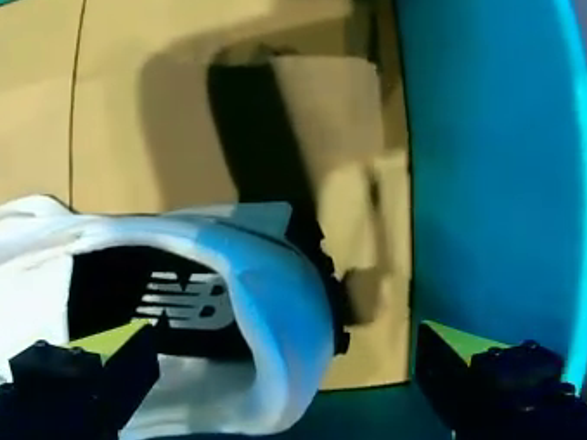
- What's the camera depth reading for the dark insole at x=161, y=302, in inches? Number only.
= 6.6
- How far away does the surface at x=399, y=68 sit from the point where this was shot, in inches? Number only.
= 8.1
- How far does the surface at x=213, y=252 lie from the point of view of this shot, in inches? Number only.
= 4.5
- Say the depth of the surface at x=177, y=326. Use inches. Number only.
= 6.5
- Find the distance between the surface at x=127, y=103 and the camera. Use inches. Number only.
= 7.9
